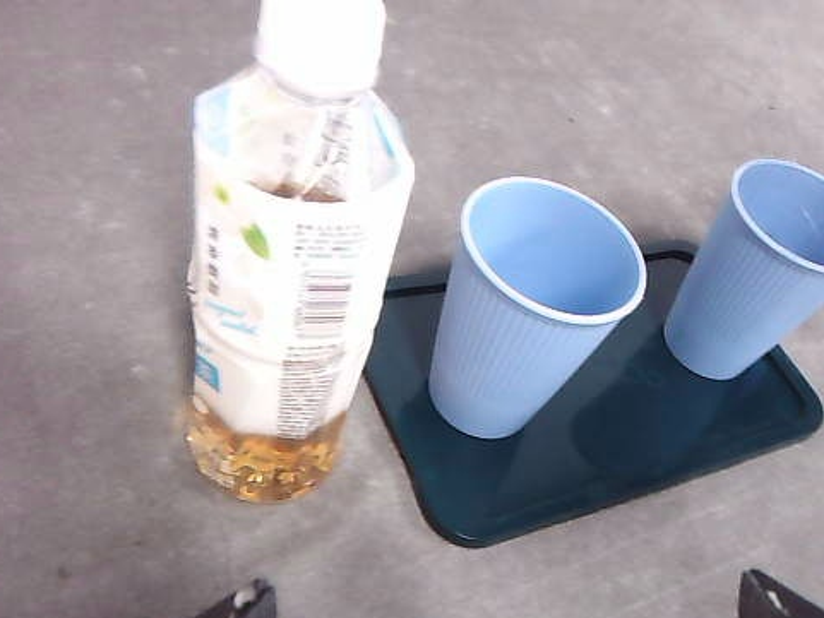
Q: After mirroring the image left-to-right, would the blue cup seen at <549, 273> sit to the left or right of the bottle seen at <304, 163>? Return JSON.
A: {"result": "left"}
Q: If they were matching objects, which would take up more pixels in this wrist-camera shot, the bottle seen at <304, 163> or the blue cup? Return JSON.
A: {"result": "the bottle"}
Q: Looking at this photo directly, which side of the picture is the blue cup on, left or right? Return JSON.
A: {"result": "right"}
